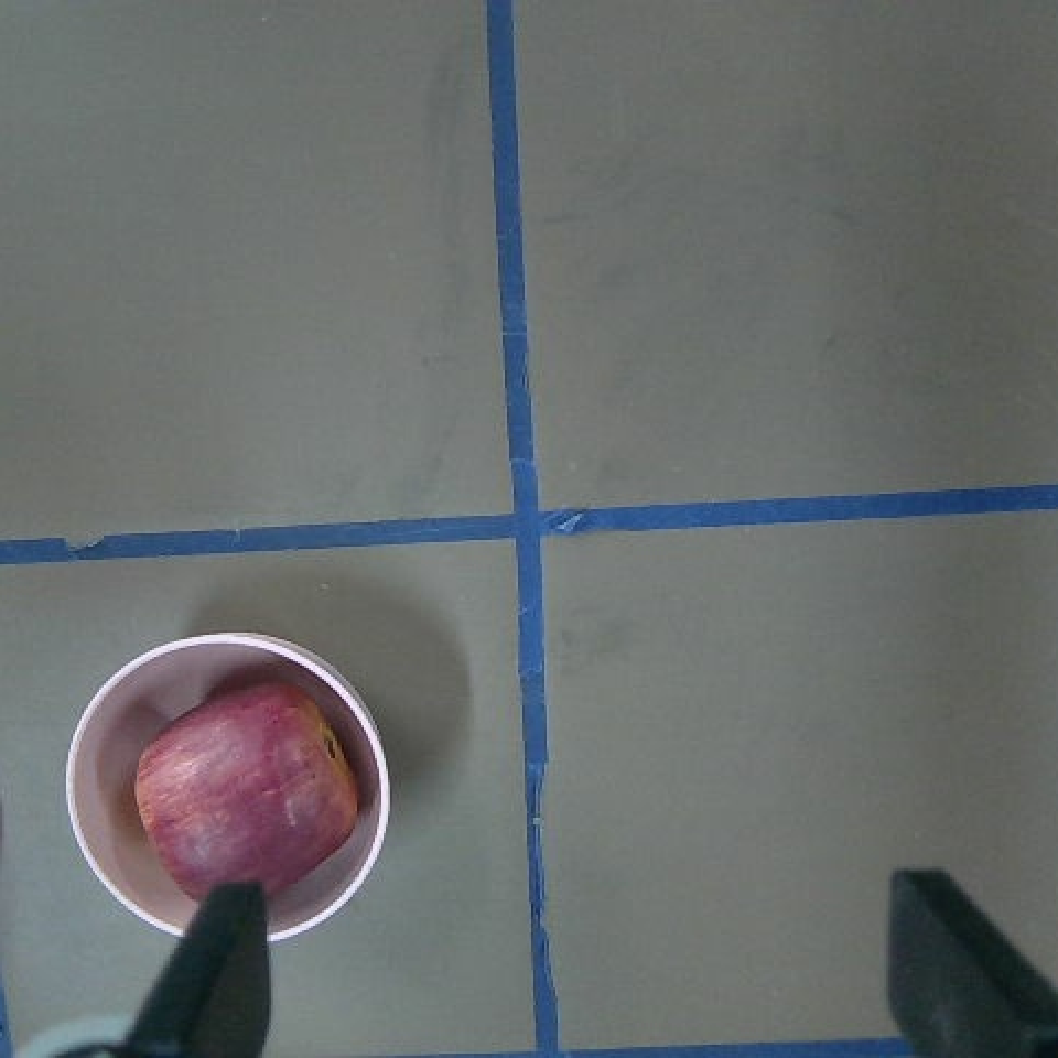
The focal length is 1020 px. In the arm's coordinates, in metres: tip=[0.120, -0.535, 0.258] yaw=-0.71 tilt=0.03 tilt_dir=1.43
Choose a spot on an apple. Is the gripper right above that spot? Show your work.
Apple: at (243, 787)
Spot straight below the gripper: (541, 624)
Error right in the picture ≈ -0.105 m
Error up in the picture ≈ -0.045 m
Picture right, in the arm's axes = (cos(yaw), sin(yaw)) = (cos(-0.71), sin(-0.71)) = (0.758, -0.652)
Picture up, in the arm's axes = (-sin(yaw), cos(yaw)) = (0.652, 0.758)
Move = error right * picture right + error up * picture up = -0.105 * (0.758, -0.652) + (-0.045) * (0.652, 0.758) = (-0.109, 0.034) m
Target = tip + move = (0.120, -0.535) + (-0.109, 0.034) = (0.011, -0.501) m
Distance to move = sqrt((-0.109)^2 + 0.034^2) = 0.114 m
Lined up (within 0.02 m)? 0.114 >= 0.02, so no
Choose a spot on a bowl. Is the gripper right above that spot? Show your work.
Bowl: at (179, 673)
Spot straight below the gripper: (541, 624)
Error right in the picture ≈ -0.142 m
Error up in the picture ≈ -0.014 m
Picture right, in the arm's axes = (cos(yaw), sin(yaw)) = (cos(-0.71), sin(-0.71)) = (0.758, -0.652)
Picture up, in the arm's axes = (-sin(yaw), cos(yaw)) = (0.652, 0.758)
Move = error right * picture right + error up * picture up = -0.142 * (0.758, -0.652) + (-0.014) * (0.652, 0.758) = (-0.117, 0.082) m
Target = tip + move = (0.120, -0.535) + (-0.117, 0.082) = (0.003, -0.453) m
Distance to move = sqrt((-0.117)^2 + 0.082^2) = 0.143 m
Lined up (within 0.02 m)? 0.143 >= 0.02, so no
